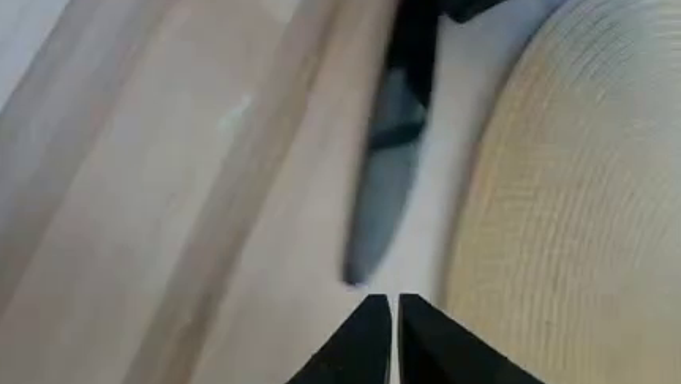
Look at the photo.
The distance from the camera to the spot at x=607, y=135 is 21.3 cm.
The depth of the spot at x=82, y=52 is 12.0 cm.
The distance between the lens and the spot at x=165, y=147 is 12.7 cm.
